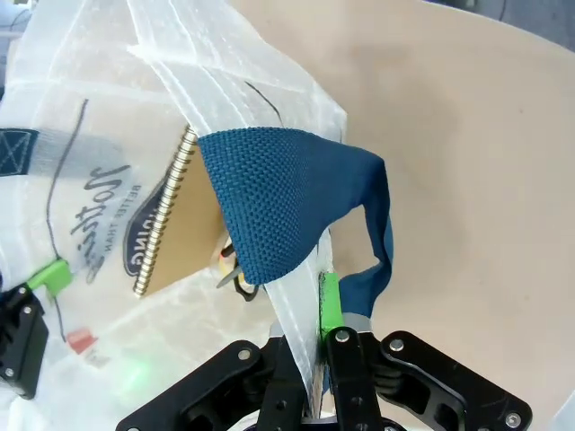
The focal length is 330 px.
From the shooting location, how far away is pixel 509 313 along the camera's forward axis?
1.158 ft

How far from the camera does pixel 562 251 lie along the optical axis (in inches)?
12.17

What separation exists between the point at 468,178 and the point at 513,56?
0.153 meters

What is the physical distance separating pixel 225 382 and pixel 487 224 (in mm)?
349

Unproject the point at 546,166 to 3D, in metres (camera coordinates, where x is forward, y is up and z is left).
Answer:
(0.288, 0.064, -0.299)

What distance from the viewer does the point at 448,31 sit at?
0.897 ft

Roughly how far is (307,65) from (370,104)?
8.0 cm

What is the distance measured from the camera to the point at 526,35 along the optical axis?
0.247m

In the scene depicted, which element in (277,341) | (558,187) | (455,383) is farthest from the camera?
(558,187)

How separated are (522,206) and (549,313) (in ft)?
0.578

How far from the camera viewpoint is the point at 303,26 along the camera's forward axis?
309 millimetres

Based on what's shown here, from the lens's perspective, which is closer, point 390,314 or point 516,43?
point 516,43

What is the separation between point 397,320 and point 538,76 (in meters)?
0.348

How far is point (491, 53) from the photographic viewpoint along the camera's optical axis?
0.878 feet

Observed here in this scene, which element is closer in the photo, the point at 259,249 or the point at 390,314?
the point at 259,249

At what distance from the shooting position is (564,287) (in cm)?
32.1

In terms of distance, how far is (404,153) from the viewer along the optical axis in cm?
32.9

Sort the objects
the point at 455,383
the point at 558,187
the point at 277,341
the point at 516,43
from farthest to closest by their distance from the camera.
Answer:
the point at 558,187, the point at 516,43, the point at 277,341, the point at 455,383

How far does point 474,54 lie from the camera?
0.899ft

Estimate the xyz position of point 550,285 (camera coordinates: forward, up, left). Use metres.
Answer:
(0.326, -0.086, -0.349)

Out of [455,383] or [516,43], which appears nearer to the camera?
[455,383]

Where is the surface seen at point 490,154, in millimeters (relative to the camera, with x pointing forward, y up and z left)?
(304, 73, -223)

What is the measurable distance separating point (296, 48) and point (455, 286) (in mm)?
337
